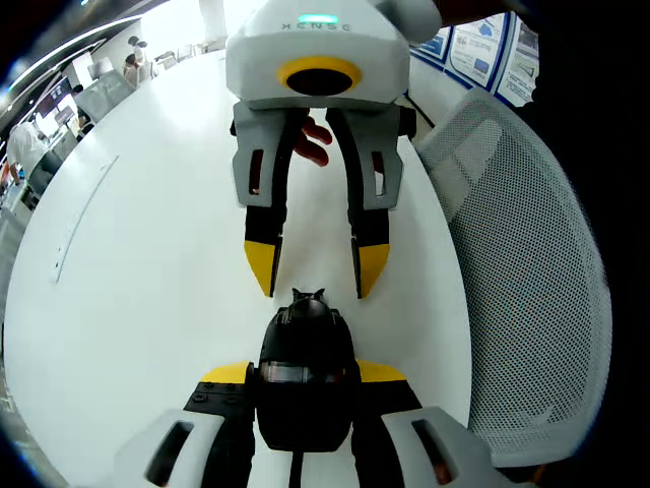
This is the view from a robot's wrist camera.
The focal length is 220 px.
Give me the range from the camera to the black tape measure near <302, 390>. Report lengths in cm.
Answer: 7.4cm
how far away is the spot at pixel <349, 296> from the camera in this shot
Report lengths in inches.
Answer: 6.9in
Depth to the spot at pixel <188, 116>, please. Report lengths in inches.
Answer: 13.3in
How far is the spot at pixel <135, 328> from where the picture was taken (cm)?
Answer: 15.9cm
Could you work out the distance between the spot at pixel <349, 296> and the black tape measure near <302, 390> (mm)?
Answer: 110mm
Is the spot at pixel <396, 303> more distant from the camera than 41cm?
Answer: no
